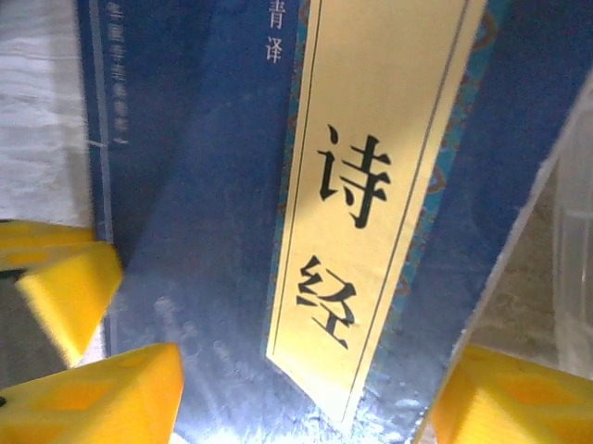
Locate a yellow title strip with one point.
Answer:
[371,184]

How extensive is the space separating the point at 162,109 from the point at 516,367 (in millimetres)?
109

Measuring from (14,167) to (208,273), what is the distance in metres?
0.115

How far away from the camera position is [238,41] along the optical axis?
0.275ft

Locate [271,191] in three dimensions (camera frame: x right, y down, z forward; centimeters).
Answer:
(-0.6, -0.8, 9.0)

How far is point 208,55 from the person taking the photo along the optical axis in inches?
3.55

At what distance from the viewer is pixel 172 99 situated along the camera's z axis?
10.1cm

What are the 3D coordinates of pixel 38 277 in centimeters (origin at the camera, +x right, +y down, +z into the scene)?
(-7.3, 1.5, 10.0)

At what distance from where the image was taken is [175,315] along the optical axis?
12.8cm

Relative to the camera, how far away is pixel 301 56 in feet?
0.243

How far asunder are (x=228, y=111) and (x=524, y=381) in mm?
89

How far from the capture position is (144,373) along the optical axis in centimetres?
7.4

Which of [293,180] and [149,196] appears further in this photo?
[149,196]

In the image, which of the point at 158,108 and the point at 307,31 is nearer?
the point at 307,31

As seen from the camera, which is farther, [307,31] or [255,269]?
[255,269]

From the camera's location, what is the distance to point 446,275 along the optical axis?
6.8 cm

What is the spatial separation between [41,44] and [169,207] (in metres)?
0.079

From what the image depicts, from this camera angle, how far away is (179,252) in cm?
11.8
